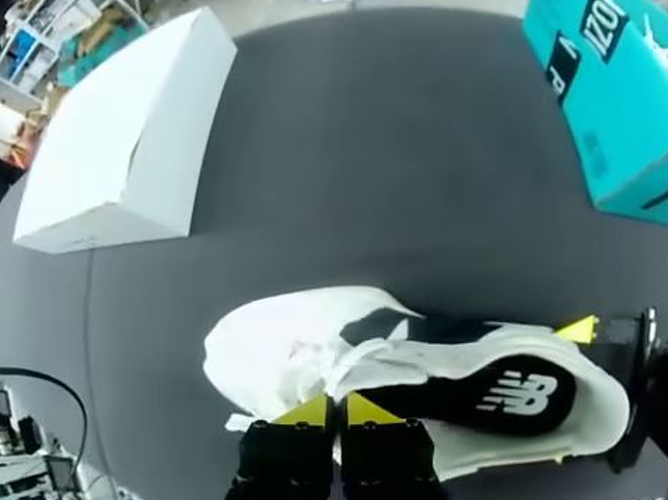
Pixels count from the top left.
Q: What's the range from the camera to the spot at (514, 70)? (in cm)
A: about 25.1 centimeters
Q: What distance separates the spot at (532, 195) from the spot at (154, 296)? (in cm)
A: about 39.7 centimeters
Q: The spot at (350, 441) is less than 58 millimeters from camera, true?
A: nope
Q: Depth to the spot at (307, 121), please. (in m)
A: about 0.284 meters
